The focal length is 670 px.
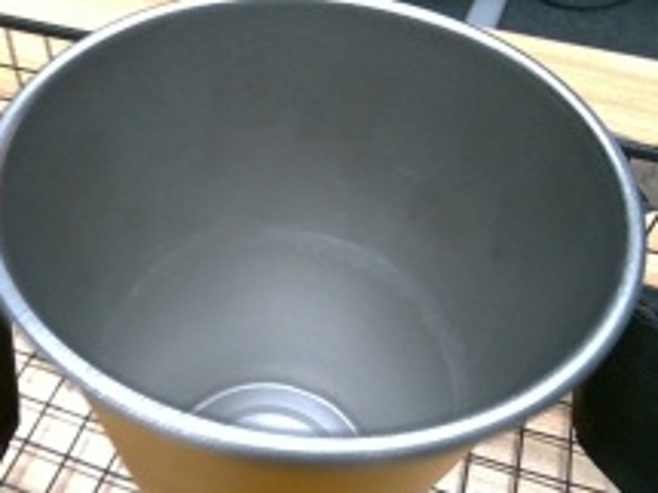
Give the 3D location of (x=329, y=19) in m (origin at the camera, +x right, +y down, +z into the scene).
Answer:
(-0.001, -0.039, 0.119)

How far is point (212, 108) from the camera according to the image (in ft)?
0.409

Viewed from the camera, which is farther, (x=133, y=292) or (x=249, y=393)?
(x=249, y=393)

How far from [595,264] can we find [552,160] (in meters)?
0.029

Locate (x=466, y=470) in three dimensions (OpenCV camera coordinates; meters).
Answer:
(0.037, 0.061, 0.184)

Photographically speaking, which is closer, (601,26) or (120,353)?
(120,353)

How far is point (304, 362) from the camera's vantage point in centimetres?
16.1

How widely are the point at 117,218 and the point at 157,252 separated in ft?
0.050

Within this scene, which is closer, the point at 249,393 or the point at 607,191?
the point at 607,191

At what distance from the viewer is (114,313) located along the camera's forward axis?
12.4cm

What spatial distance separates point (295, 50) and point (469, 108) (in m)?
0.032

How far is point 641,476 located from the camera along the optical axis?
0.081 m

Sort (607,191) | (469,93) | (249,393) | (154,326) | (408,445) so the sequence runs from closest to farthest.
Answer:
(408,445) → (607,191) → (469,93) → (154,326) → (249,393)

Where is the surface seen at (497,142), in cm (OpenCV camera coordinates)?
(2.7, -1.7, 11.7)

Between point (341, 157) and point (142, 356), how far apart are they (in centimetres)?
5.8

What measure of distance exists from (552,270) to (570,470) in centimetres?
10.5

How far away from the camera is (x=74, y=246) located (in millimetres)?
108

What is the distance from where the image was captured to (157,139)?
121mm

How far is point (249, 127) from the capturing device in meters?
0.130

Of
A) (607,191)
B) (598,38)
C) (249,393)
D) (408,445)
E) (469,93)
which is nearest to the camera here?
(408,445)

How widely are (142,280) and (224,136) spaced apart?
0.033m

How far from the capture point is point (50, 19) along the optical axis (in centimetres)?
31.9

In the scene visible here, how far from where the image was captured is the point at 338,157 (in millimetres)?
136
